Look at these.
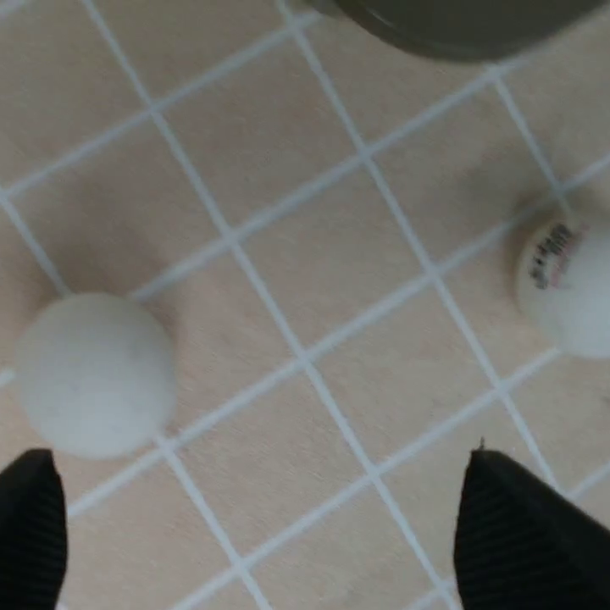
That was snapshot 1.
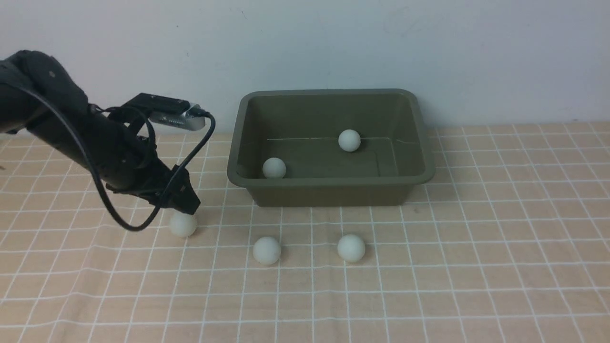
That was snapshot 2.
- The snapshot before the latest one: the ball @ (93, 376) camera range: 173 mm.
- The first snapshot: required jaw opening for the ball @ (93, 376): 37 mm.
